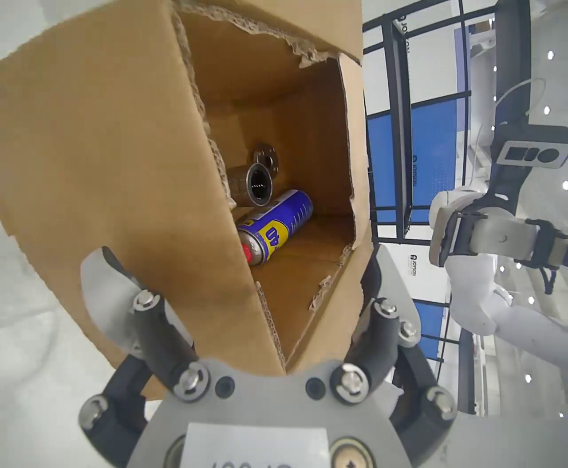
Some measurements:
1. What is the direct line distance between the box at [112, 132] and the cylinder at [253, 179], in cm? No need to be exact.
About 19cm.
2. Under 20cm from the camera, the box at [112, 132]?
yep
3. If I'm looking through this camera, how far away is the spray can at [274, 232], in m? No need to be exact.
Around 0.30m.
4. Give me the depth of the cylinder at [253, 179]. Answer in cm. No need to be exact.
It's 28cm away.
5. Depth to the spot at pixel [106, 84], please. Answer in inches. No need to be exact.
3in from the camera.
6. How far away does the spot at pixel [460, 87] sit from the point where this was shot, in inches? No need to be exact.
Estimated at 77in.
